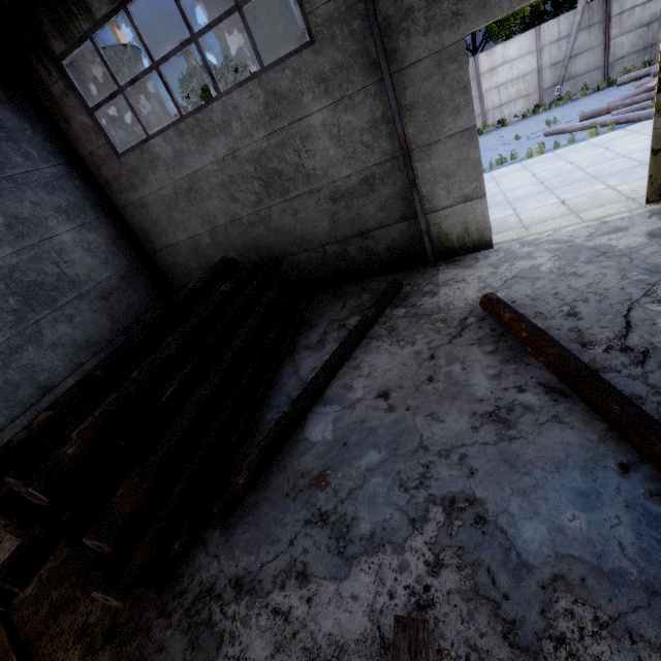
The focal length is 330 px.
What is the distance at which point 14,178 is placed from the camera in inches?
286

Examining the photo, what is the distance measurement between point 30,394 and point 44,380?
36 cm

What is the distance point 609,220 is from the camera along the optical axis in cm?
654

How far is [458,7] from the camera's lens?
5340 mm

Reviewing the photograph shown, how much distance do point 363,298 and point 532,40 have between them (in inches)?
776

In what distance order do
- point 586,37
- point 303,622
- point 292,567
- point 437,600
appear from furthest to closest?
point 586,37, point 292,567, point 303,622, point 437,600

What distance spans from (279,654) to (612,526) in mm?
3063

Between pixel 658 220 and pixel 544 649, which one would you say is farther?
pixel 658 220

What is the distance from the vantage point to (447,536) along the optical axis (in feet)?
10.3

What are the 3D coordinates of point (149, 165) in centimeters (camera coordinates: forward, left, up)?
(817, 448, 407)

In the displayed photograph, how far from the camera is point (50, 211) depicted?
777 centimetres

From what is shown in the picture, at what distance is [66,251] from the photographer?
795 centimetres

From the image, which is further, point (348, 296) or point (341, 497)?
point (348, 296)

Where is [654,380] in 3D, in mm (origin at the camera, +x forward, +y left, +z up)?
(3623, -3549, -549)

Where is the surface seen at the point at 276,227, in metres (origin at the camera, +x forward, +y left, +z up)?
(8.35, 1.37, 2.60)

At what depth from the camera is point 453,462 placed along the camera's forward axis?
12.2ft

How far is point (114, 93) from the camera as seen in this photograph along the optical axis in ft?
24.4

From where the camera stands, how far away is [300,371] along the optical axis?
635 cm

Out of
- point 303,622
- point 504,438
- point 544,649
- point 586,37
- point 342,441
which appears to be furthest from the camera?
point 586,37

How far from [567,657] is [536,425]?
6.51ft

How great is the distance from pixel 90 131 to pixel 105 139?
39 cm

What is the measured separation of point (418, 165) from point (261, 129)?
343 centimetres

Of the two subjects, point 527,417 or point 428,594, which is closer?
point 428,594
